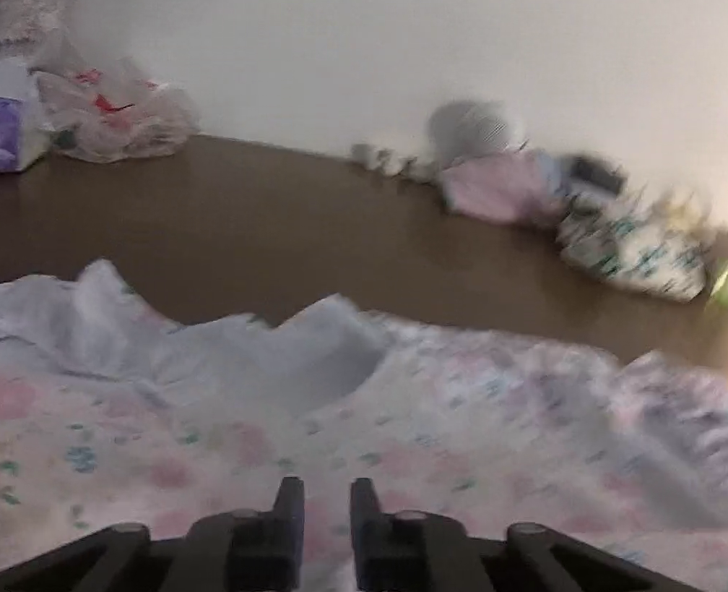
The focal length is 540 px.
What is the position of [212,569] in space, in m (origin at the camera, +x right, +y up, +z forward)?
(-0.023, -0.042, 0.073)

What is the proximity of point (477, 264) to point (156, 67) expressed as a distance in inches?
22.01

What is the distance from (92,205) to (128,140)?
0.585 feet

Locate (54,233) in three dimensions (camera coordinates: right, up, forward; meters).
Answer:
(-0.225, 0.052, 0.347)

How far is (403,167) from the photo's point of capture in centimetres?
70.2

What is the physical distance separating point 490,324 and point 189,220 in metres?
0.244

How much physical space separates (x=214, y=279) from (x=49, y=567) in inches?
10.74

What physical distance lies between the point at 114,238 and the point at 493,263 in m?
0.313

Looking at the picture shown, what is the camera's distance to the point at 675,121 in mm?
673

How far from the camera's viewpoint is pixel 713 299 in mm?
581

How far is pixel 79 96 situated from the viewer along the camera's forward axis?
564 millimetres

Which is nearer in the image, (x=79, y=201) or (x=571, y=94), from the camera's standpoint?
(x=79, y=201)

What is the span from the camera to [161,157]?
1.861 ft

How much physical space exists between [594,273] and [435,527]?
1.575 feet

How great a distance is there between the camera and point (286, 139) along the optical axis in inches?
29.08

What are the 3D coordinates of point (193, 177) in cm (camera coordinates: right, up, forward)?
(-17.0, 12.3, 51.9)

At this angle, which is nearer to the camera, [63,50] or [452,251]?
[452,251]

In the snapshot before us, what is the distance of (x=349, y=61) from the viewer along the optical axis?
688 mm

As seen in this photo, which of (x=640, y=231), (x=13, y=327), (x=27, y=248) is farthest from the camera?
(x=640, y=231)

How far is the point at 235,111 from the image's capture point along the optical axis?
0.724 metres

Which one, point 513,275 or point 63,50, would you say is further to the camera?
point 63,50

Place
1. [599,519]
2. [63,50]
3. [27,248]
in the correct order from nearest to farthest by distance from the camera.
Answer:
[599,519], [27,248], [63,50]

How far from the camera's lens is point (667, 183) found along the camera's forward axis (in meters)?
0.713
